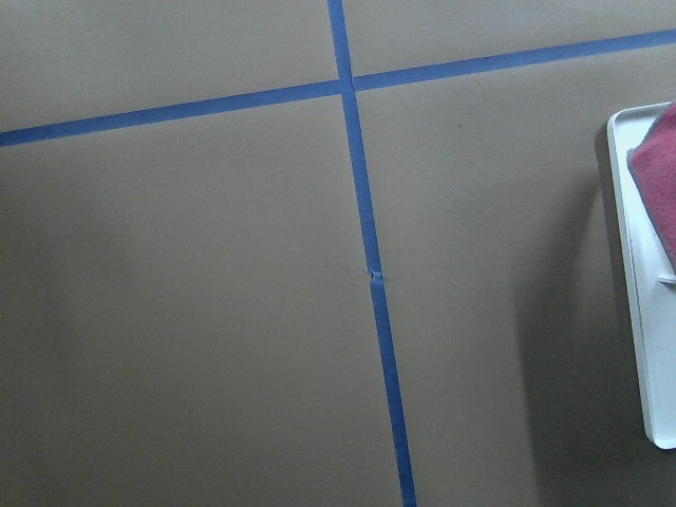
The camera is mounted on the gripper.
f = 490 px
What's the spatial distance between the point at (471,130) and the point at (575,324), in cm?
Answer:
15.6 centimeters
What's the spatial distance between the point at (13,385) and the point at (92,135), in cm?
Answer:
18.7 centimeters
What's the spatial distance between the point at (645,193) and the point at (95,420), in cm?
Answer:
39.9 centimeters
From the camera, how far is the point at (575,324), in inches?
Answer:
13.8 inches
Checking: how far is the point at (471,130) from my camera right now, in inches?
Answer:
13.5 inches
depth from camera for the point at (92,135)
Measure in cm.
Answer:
34.1 centimeters
